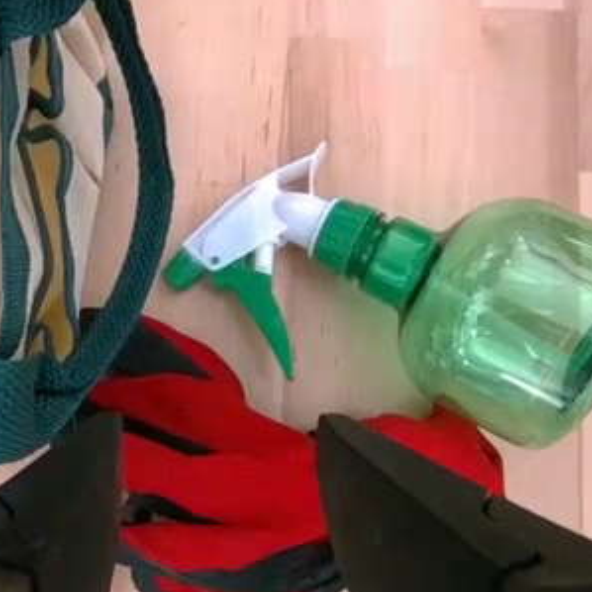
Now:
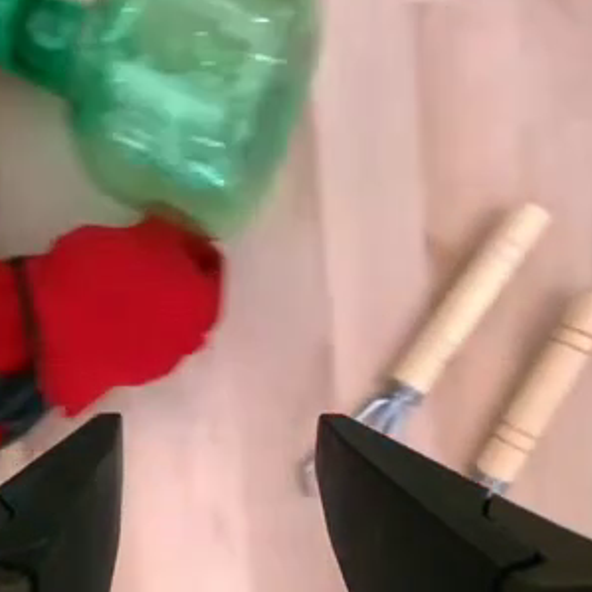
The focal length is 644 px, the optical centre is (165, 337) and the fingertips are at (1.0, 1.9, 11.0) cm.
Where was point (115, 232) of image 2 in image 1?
[417, 424]
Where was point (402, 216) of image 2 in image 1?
out of view
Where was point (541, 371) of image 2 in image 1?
out of view
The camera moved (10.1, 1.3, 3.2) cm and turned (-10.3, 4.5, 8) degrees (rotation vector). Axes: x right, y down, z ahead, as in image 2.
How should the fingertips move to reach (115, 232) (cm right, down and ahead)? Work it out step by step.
Same point in image 1: (417, 424)
Lens distortion: small
Corrected for the turn = (417, 424) rotated by (10.3, -4.5, -8) degrees = (361, 276)
Parallax in x = 361 − 115 = 246 px
Pixels from centre = 361 − 165 = 196 px
Depth = (focal length × move right − pixels from centre × move ahead) / parallax = (644 × 10.1 − 196 × 3.2) / 246 = (6504.4 − 627.2) / 246 = 5877.2 / 246 = 23.9 cm
Right of the camera = (x − centre x) × depth / focal length = (115 − 165) × 23.9 / 644 = -1.9 cm
Down from the camera = (y − centre y) × depth / focal length = (232 − 337) × 23.9 / 644 = -3.9 cm
Offset = (right, down, depth) − fingertips = (-1.9, -3.9, 23.9) − (1.0, 1.9, 11.0) = (-2.9, -5.8, 12.9) cm
Would the fingertips close on that exact spot? no
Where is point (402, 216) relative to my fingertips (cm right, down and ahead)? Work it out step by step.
Same point in image 1: out of view, so can't triangulate
Estimated depth ≈ 27.8 cm
Right of the camera = (x − centre x) × depth / focal length = (402 − 165) × 27.8 / 644 = 10.2 cm
Down from the camera = (y − centre y) × depth / focal length = (216 − 337) × 27.8 / 644 = -5.2 cm
Offset = (right, down, depth) − fingertips = (10.2, -5.2, 27.8) − (1.0, 1.9, 11.0) = (9.2, -7.1, 16.8) cm
Would the fingertips close on that exact spot? no
